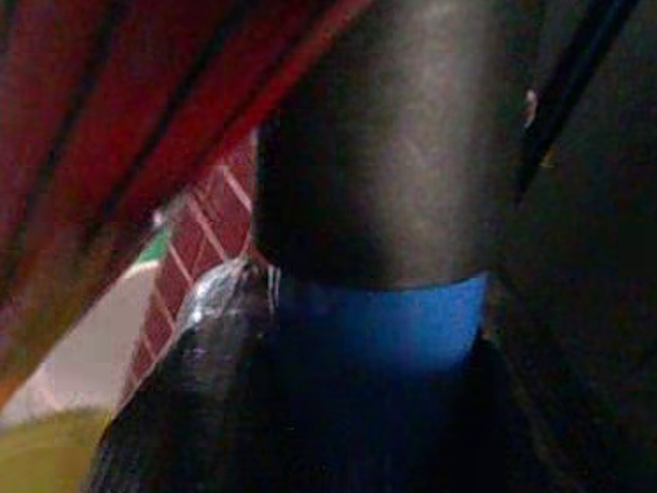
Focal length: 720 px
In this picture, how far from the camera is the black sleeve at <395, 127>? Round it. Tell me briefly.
Relative to the camera, the black sleeve at <395, 127> sits at a depth of 6 cm.
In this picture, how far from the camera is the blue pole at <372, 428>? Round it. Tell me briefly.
Relative to the camera, the blue pole at <372, 428> sits at a depth of 7 cm.
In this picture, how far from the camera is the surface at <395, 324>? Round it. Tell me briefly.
Relative to the camera, the surface at <395, 324> sits at a depth of 6 cm.
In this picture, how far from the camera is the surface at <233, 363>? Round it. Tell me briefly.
Relative to the camera, the surface at <233, 363> sits at a depth of 7 cm.
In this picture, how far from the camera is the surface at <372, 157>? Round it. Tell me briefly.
Relative to the camera, the surface at <372, 157> sits at a depth of 6 cm.
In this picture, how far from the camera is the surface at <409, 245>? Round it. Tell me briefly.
Relative to the camera, the surface at <409, 245> sits at a depth of 6 cm.
